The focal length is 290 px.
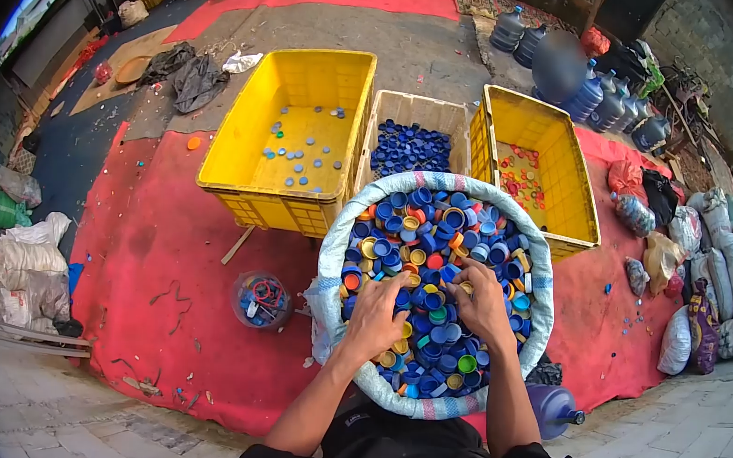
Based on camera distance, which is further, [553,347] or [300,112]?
[553,347]

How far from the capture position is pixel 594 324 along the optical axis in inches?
51.48

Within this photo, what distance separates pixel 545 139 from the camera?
1117 mm

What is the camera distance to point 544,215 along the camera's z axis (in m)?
1.095

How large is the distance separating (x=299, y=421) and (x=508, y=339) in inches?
12.41

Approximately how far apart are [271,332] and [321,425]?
111.8 cm

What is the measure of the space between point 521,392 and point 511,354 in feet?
0.211

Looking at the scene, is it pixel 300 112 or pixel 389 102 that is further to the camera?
pixel 300 112

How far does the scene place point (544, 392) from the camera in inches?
35.46

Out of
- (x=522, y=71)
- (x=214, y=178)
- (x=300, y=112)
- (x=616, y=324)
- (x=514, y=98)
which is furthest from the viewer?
(x=522, y=71)

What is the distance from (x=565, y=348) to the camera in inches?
49.09

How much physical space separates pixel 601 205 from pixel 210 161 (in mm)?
2444

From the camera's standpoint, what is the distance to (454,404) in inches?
15.36

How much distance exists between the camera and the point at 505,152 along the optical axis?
1.227 m

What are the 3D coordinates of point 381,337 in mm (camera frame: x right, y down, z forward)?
(19, 149, 375)

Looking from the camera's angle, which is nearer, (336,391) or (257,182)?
(336,391)

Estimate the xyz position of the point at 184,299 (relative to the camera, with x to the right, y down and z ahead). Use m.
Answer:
(-1.020, 0.366, 1.327)

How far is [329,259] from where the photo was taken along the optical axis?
48.1cm

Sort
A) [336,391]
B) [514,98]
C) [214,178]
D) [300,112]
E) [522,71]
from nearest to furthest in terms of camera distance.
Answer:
1. [336,391]
2. [214,178]
3. [514,98]
4. [300,112]
5. [522,71]

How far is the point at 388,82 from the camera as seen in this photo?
1928 millimetres

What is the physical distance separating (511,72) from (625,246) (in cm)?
176.9

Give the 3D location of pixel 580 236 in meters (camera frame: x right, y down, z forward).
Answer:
(0.762, 0.011, 0.817)

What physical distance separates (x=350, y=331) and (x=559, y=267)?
1.516 metres
